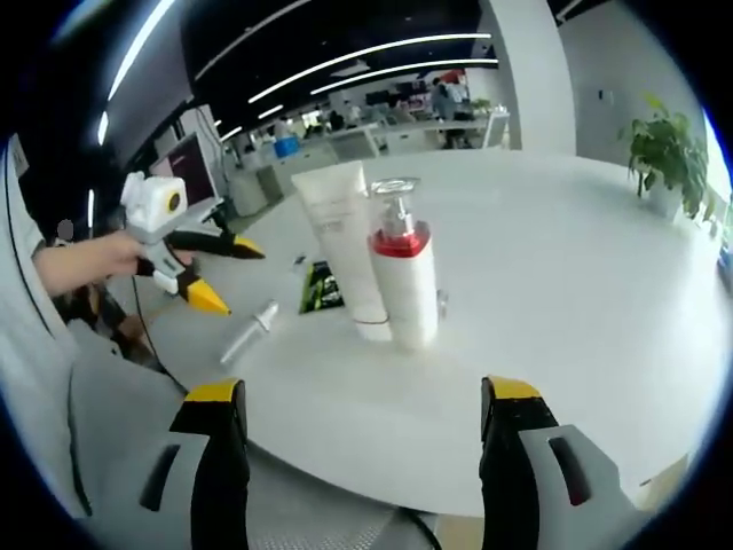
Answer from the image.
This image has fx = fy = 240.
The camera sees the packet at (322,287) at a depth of 37.2 cm.
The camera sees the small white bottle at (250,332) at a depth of 29.8 cm.
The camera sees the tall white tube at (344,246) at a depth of 19.7 cm.
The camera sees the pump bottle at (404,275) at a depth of 18.1 cm.
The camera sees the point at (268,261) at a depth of 49.9 cm.
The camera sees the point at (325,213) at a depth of 18.5 cm.
